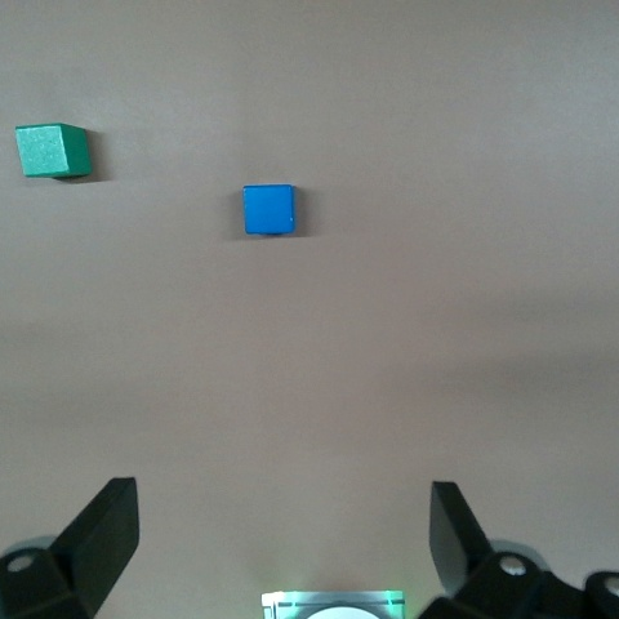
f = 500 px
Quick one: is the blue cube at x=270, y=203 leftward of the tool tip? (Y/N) Y
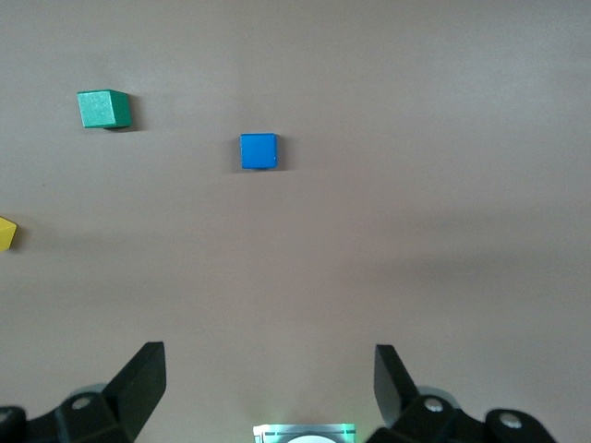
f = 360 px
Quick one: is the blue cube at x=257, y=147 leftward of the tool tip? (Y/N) Y
